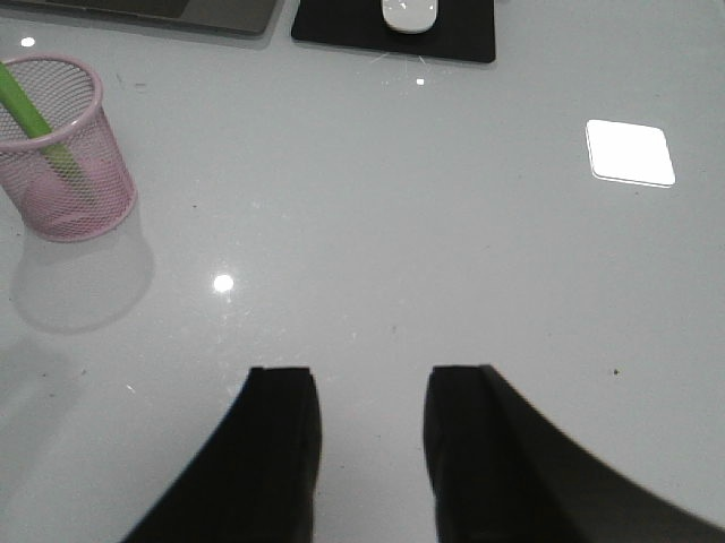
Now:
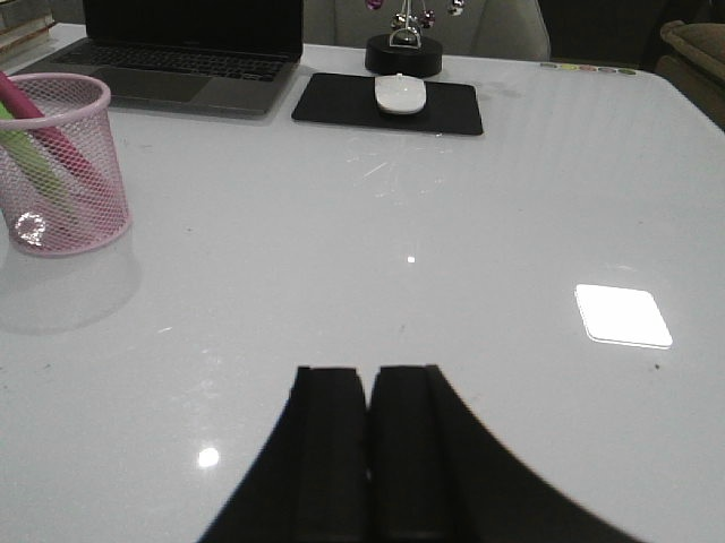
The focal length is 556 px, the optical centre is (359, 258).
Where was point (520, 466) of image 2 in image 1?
on the gripper
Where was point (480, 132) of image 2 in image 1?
[494, 58]
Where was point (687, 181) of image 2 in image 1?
[698, 133]
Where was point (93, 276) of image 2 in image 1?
[108, 265]
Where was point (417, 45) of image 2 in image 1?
out of view
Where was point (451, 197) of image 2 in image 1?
[453, 157]
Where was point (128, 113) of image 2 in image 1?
[116, 31]
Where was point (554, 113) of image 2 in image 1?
[577, 26]
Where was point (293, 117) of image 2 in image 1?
[293, 35]
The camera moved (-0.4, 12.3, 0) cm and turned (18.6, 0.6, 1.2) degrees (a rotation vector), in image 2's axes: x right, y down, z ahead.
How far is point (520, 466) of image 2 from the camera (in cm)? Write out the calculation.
In image 1: it moves with the camera, so can't triangulate
Depth by eye ≈ 8.0 cm
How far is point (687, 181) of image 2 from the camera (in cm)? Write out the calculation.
In image 1: (698, 133)
Lens distortion: small
With the camera's turn undone = (698, 133) rotated by (-18.6, -0.6, -1.2) degrees = (682, 309)
Shift in y = 309 − 181 = 128 px
Pixels from centre = 309 − 258 = 51 px
Depth = (focal length × move down − pixels from centre × move ahead) / shift = (556 × 12.3 − 51 × 0) / 128 = (6838.8 − 0) / 128 = 6838.8 / 128 = 53.4 cm
